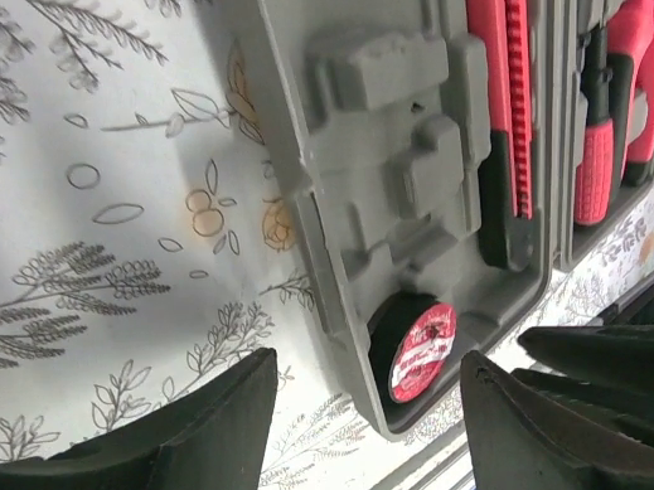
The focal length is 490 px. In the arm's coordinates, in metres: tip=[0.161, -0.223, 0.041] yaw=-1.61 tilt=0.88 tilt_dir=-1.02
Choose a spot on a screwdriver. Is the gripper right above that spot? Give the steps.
Screwdriver: pixel (592, 183)
Where the gripper would land: (336, 341)
Offset right in the picture ≈ 0.164 m
Offset up in the picture ≈ 0.029 m
Picture right, in the arm's axes = (cos(yaw), sin(yaw)) = (cos(-1.61), sin(-1.61)) = (-0.039, -0.999)
Picture up, in the arm's axes = (-sin(yaw), cos(yaw)) = (0.999, -0.039)
Move = offset right × picture right + offset up × picture up = 0.164 × (-0.039, -0.999) + 0.029 × (0.999, -0.039) = (0.023, -0.165) m
Target = tip + move = (0.161, -0.223) + (0.023, -0.165) = (0.184, -0.388) m
Length of the move = √(0.023² + (-0.165)²) = 0.167 m
Lined up (within 0.02 m)? 0.167 ≥ 0.02, so no
